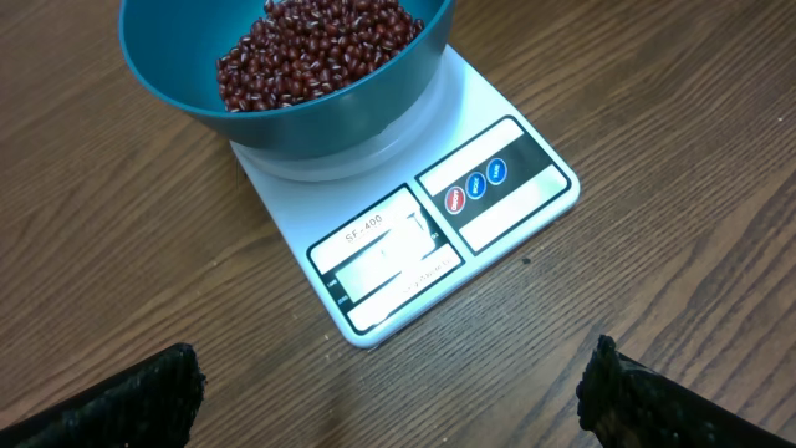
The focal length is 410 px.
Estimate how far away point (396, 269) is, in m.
0.215
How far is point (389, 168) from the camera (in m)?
0.232
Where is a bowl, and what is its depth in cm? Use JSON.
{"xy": [178, 32], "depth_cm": 22.3}
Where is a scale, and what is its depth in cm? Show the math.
Pixel: (402, 212)
Opposite edges: (292, 251), (518, 112)
Apparent span = sqrt((518 - 292)^2 + (251 - 112)^2) = 265 px
Actual span ≈ 15.2 cm
Distance from the camera = focal length * actual span / apparent span = 410 * 15.2 / 265 = 23.5 cm
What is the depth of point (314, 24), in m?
0.243
